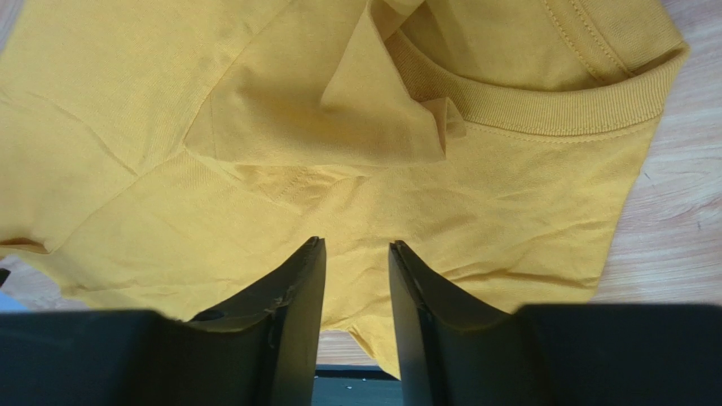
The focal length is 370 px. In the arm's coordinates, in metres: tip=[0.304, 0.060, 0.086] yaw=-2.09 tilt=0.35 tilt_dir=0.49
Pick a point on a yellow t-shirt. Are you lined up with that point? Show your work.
Yellow t-shirt: pixel (229, 127)
Where the gripper would land: (394, 153)
Gap right in the picture ~ -0.095 m
Gap up in the picture ~ 0.008 m
Picture right, in the arm's axes = (cos(yaw), sin(yaw)) = (cos(-2.09), sin(-2.09)) = (-0.496, -0.868)
Picture up, in the arm's axes = (-sin(yaw), cos(yaw)) = (0.868, -0.496)
Move = gap right * picture right + gap up * picture up = -0.095 * (-0.496, -0.868) + 0.008 * (0.868, -0.496) = (0.054, 0.078) m
Target = tip + move = (0.304, 0.060) + (0.054, 0.078) = (0.358, 0.138) m
Distance to move = sqrt(0.054**2 + 0.078**2) = 0.095 m
Lined up (within 0.02 m)? 0.095 >= 0.02, so no
